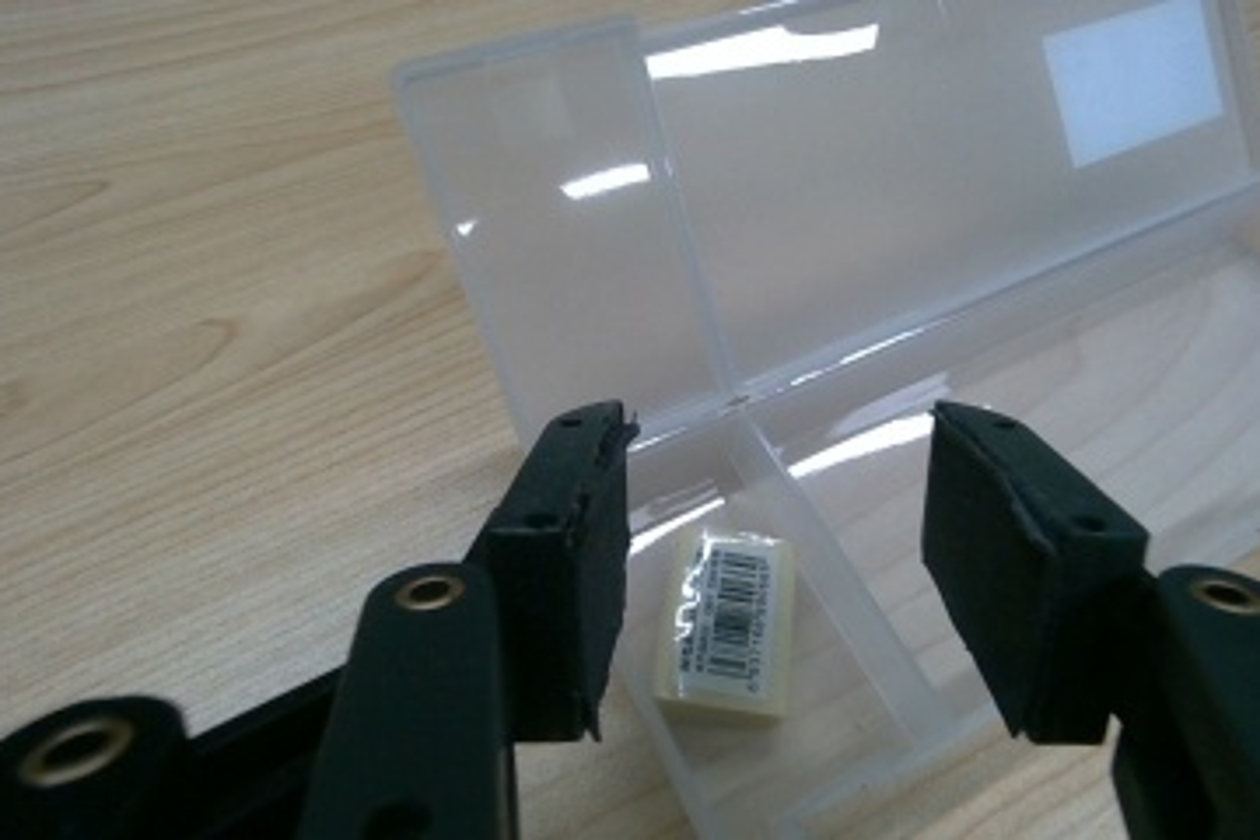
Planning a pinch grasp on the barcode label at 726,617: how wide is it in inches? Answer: In reality, the barcode label at 726,617 is 0.7 inches wide.
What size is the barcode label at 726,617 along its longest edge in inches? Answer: The longest measurement of the barcode label at 726,617 is around 1.0 inches.
